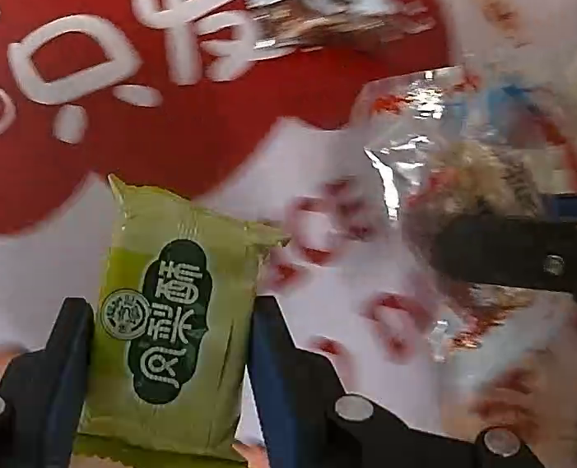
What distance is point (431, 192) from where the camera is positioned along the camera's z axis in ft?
0.493

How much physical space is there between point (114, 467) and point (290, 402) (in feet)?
0.418

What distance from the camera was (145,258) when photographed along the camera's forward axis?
11.2 centimetres

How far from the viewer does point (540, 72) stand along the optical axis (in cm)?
32.1

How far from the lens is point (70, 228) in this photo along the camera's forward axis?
194mm

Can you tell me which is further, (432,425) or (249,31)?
(249,31)

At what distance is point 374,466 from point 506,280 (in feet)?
0.231

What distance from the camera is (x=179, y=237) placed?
4.51 inches

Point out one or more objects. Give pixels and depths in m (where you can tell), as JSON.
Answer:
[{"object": "clear-wrapped snack", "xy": [445, 164]}, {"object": "green snack packet", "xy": [182, 328], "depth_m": 0.109}]

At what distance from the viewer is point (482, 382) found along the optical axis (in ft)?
0.768

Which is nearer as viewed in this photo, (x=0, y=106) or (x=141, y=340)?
(x=141, y=340)

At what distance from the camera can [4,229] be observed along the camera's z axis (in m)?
0.185

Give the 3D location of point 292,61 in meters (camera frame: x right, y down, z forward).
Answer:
(0.004, -0.089, 0.253)

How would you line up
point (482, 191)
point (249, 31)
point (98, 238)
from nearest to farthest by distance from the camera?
point (482, 191)
point (98, 238)
point (249, 31)

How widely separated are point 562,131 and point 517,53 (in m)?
0.062

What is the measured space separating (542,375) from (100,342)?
239mm

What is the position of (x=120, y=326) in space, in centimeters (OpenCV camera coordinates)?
(-3.6, 2.1, 10.7)

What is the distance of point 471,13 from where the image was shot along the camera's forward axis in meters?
0.316
